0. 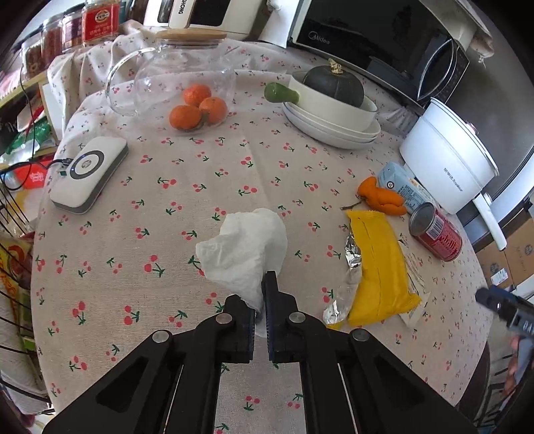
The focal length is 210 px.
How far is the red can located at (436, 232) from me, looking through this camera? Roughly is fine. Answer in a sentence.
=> Looking through the camera, the red can located at (436, 232) is about 18 cm away.
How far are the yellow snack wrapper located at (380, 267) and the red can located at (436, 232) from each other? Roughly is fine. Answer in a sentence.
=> A string stretched from the yellow snack wrapper located at (380, 267) to the red can located at (436, 232) would measure 12 cm.
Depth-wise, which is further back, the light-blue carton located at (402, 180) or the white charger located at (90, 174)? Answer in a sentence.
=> Of the light-blue carton located at (402, 180) and the white charger located at (90, 174), the one farther from the camera is the light-blue carton.
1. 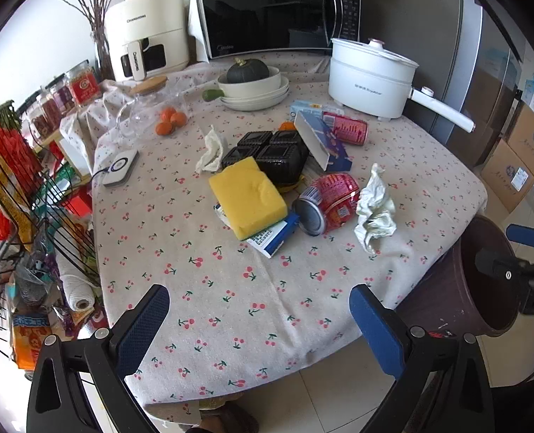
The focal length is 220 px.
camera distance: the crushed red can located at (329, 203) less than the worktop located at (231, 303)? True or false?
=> false
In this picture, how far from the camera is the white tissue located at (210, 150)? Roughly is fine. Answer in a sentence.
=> The z-distance from the camera to the white tissue located at (210, 150) is 32 cm.
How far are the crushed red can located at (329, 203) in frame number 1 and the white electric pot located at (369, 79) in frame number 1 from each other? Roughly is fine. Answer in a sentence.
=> The distance separating the crushed red can located at (329, 203) in frame number 1 and the white electric pot located at (369, 79) in frame number 1 is roughly 35 cm.
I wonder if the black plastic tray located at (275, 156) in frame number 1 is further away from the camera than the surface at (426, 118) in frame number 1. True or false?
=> false
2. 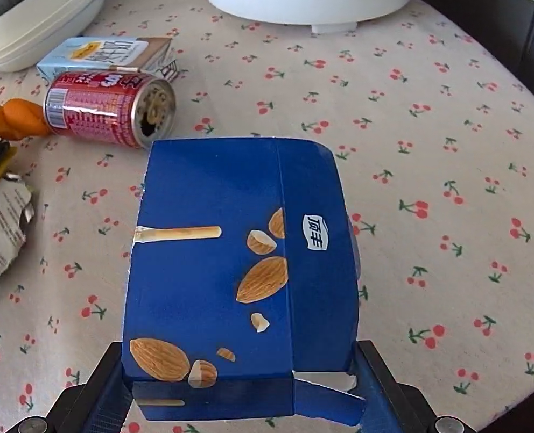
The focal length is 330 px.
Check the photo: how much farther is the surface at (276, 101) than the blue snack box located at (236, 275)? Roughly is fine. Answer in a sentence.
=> Along the optical axis, the surface at (276, 101) is offset behind the blue snack box located at (236, 275) by 14 cm.
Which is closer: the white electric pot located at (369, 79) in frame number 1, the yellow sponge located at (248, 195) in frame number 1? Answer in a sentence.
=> Comparing how far the white electric pot located at (369, 79) in frame number 1 and the yellow sponge located at (248, 195) in frame number 1 are from the camera, the nearer is the yellow sponge.
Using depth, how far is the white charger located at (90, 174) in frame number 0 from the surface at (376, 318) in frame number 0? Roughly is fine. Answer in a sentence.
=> The real-world distance between the white charger located at (90, 174) in frame number 0 and the surface at (376, 318) in frame number 0 is approximately 28 cm.
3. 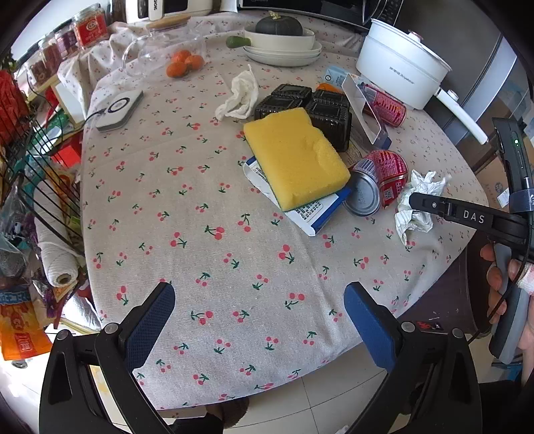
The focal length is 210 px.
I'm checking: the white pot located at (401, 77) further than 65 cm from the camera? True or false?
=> false
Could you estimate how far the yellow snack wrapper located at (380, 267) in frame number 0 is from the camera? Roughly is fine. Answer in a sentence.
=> Seen from the camera, the yellow snack wrapper located at (380, 267) in frame number 0 lies at a depth of 16 cm.
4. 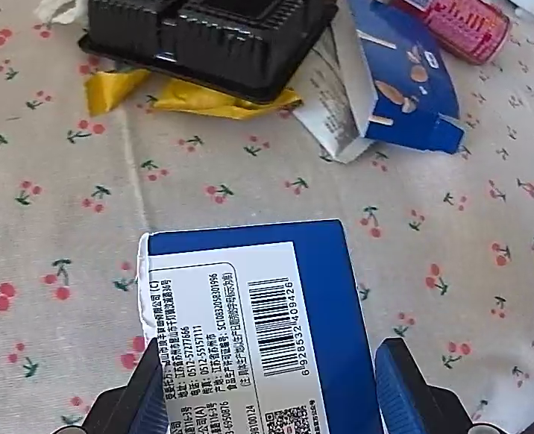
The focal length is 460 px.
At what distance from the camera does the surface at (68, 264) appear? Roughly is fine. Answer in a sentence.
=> Relative to the camera, the surface at (68, 264) sits at a depth of 18 cm.
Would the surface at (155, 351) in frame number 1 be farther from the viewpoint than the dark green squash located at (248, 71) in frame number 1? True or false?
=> false
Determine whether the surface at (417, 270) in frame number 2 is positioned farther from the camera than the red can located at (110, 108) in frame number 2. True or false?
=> false
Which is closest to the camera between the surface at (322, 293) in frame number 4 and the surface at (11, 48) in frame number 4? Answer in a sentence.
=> When the surface at (322, 293) in frame number 4 and the surface at (11, 48) in frame number 4 are compared by distance to the camera, the closer is the surface at (322, 293) in frame number 4.
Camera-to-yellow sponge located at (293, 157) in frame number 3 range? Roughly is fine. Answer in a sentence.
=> The yellow sponge located at (293, 157) in frame number 3 has a depth from the camera of 15 cm.
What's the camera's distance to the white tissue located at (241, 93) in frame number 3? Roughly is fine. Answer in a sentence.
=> From the lens, the white tissue located at (241, 93) in frame number 3 is about 22 cm away.
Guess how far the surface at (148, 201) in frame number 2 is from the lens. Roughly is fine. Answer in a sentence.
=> The depth of the surface at (148, 201) in frame number 2 is 11 cm.
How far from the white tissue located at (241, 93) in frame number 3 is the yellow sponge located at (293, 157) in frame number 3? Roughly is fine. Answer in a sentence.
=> Between the yellow sponge located at (293, 157) in frame number 3 and the white tissue located at (241, 93) in frame number 3, the distance is 14 cm.
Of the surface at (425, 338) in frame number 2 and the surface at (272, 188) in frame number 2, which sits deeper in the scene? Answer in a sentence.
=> Of the two, the surface at (425, 338) in frame number 2 and the surface at (272, 188) in frame number 2, the farther is the surface at (425, 338) in frame number 2.
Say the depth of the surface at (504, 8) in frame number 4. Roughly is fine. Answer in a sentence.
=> Seen from the camera, the surface at (504, 8) in frame number 4 lies at a depth of 39 cm.
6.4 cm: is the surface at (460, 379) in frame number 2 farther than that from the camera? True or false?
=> true
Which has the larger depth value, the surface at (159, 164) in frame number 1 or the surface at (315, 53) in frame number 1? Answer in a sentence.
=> Comparing the surface at (315, 53) in frame number 1 and the surface at (159, 164) in frame number 1, the more distant object is the surface at (315, 53) in frame number 1.
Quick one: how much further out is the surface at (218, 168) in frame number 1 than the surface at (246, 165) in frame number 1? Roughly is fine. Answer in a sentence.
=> How much farther the surface at (218, 168) in frame number 1 is than the surface at (246, 165) in frame number 1 from the camera: 6 cm.
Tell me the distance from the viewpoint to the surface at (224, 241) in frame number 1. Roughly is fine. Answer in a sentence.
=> The surface at (224, 241) in frame number 1 appears at a camera distance of 26 cm.
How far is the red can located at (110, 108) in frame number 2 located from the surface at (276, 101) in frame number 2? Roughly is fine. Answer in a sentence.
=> Measured point to point, the red can located at (110, 108) in frame number 2 and the surface at (276, 101) in frame number 2 are 11 cm apart.
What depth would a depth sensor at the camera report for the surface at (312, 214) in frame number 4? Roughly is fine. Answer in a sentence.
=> The range from the camera to the surface at (312, 214) in frame number 4 is 22 cm.
